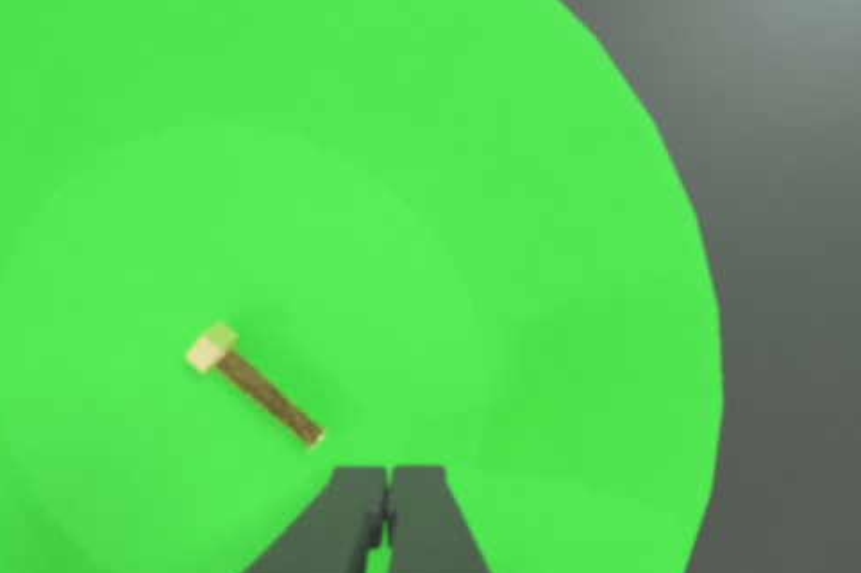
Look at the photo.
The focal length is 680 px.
How much approach distance remains between the fingertips and the bolt near (250, 381) (inches)?
Answer: 0.3 inches
Please check if the fingers are aligned to the plate near (288, 207) within 1 inch.
Answer: No
With depth held fixed, what translation aligns the gripper with the spot at (767, 432) (inches)?
Answer: Right by 2.9 inches and up by 0.2 inches
Please say distance from gripper finger tip until the spot at (270, 74). Measure in inches.
Answer: 3.1 inches
To aim the TCP right at the bolt near (250, 381), is that up or down in the image?
Answer: Up
Measure the sideways offset of the bolt near (250, 381) from the jaws. Measure in inches.
Answer: Left by 1.1 inches
